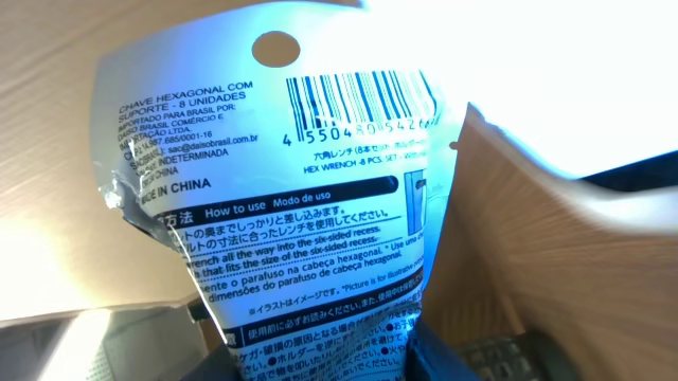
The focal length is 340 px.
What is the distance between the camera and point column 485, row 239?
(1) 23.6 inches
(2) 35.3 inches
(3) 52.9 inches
(1) 23.6 inches
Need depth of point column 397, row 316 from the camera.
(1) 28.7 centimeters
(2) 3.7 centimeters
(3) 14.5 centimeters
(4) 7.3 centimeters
(4) 7.3 centimeters
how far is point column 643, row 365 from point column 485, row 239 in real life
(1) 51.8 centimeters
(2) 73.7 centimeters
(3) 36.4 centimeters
(3) 36.4 centimeters
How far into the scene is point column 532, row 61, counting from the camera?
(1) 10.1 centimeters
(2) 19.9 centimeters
(2) 19.9 centimeters
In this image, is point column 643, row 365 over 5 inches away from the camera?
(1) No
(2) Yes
(2) Yes
